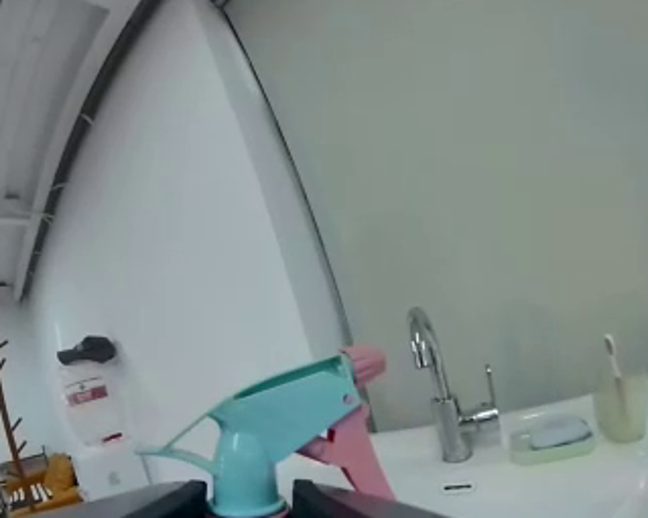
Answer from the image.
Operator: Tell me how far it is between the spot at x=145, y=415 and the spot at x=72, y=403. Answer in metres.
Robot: 0.375 m
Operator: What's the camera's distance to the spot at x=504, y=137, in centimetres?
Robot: 65.4 cm
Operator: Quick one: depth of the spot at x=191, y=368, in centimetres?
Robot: 88.0 cm
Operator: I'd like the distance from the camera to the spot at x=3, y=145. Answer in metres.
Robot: 1.415 m
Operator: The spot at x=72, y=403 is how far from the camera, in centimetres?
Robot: 96.9 cm
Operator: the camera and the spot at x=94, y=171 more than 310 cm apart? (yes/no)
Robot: No
